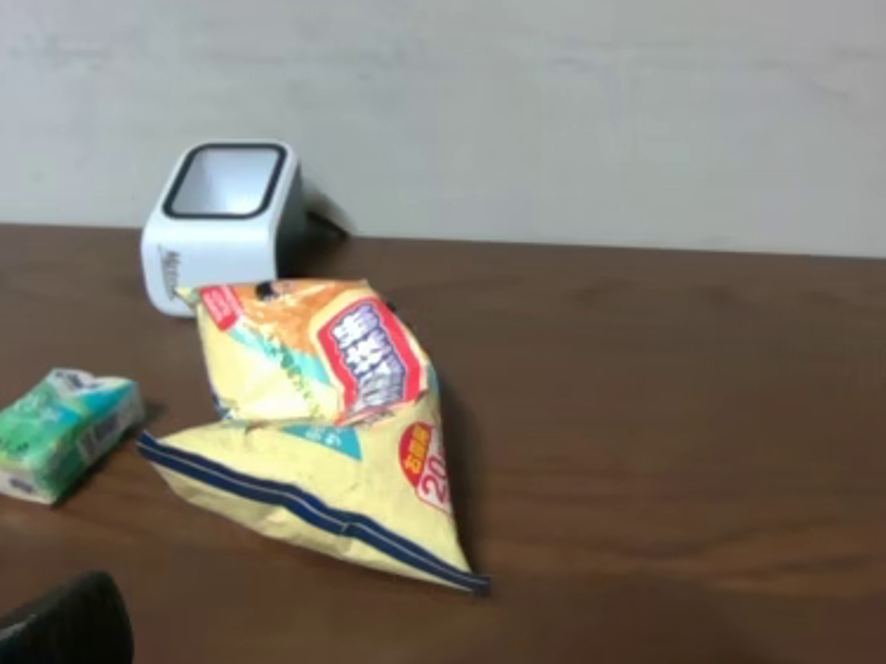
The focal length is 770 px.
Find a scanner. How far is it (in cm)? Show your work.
Pixel: (227, 227)
Opposite edges: (142, 229), (302, 229)
Apparent span = 302 - 142 = 160 px
Physical span: about 10.2 cm
Distance from the camera = focal length * physical span / apparent span = 770 * 10.2 / 160 = 49.1 cm
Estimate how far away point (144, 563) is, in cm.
32.4
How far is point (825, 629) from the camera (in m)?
0.293
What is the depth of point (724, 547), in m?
0.330
